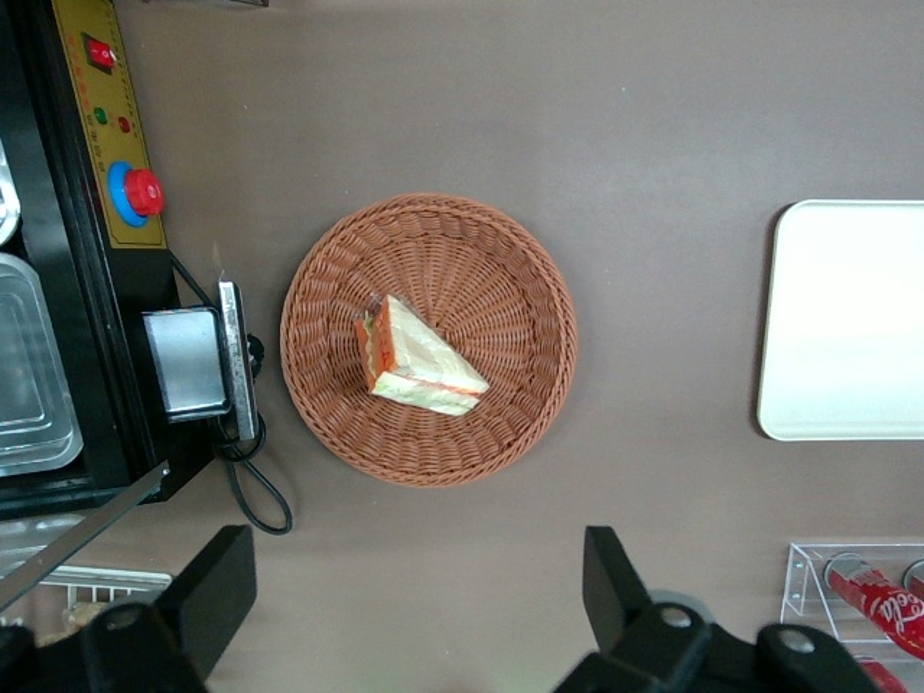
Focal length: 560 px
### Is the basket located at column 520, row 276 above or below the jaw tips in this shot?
Above.

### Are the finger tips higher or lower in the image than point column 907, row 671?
Higher.

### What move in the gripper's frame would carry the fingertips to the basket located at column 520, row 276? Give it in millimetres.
Right 70 millimetres, then up 62 millimetres, then forward 425 millimetres.

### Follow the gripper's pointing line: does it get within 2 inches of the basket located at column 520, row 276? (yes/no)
No.

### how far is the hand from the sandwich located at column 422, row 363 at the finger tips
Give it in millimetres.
342 millimetres.

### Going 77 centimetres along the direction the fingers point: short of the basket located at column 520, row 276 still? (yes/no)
No.

